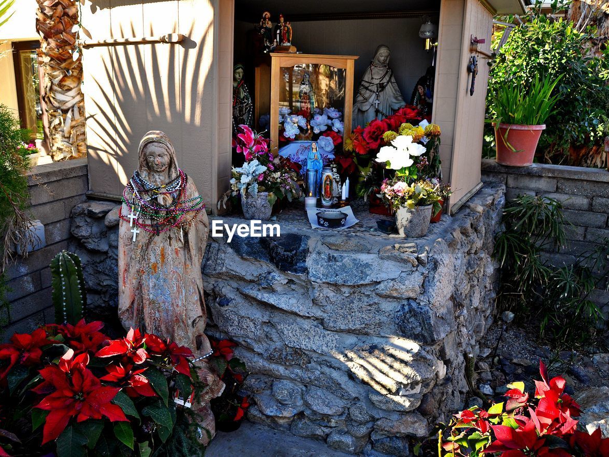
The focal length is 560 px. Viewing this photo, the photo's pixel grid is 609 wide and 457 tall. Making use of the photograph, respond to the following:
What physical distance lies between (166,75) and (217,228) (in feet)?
3.60

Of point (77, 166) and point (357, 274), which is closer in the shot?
point (357, 274)

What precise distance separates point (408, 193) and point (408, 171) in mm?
198

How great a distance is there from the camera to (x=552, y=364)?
4.91m

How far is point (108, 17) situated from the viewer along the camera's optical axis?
394 centimetres

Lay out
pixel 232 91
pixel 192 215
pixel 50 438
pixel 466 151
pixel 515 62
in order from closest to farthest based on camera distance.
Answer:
pixel 50 438
pixel 192 215
pixel 232 91
pixel 466 151
pixel 515 62

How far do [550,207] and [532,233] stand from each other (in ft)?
1.32

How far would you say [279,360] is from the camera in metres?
3.57

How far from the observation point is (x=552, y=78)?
6033 mm

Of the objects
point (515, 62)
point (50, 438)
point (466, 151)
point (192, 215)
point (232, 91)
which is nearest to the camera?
point (50, 438)

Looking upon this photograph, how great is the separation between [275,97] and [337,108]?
1.85 ft

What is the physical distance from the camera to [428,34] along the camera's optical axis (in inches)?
176

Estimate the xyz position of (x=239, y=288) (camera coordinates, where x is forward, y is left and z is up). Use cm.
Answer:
(365, 42, -39)

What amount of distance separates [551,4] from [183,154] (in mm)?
5395

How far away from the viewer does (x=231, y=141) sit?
12.8 ft

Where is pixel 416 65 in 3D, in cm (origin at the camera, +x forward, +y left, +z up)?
(510, -101, 148)

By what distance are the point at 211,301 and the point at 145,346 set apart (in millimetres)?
941

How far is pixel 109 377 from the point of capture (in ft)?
8.50

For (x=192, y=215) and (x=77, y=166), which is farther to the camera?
(x=77, y=166)

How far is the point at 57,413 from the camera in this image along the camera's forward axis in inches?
94.3

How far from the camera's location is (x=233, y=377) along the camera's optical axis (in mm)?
3625

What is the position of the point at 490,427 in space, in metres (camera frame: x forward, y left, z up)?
(2.76, -0.91, -0.97)
